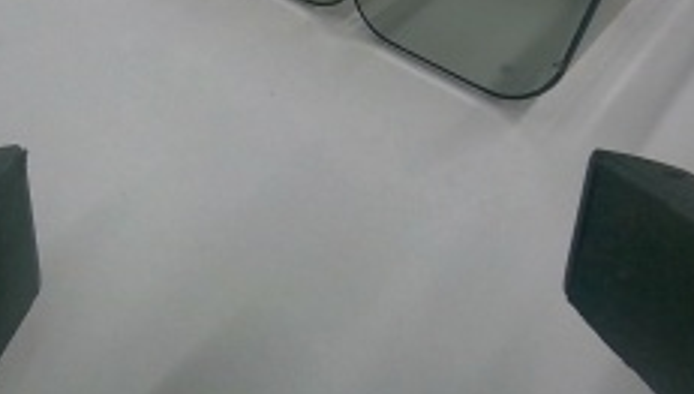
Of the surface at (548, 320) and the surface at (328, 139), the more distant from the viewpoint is the surface at (328, 139).
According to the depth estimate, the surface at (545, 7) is 15.3 cm from the camera.
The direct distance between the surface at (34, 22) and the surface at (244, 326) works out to 11.8 cm.
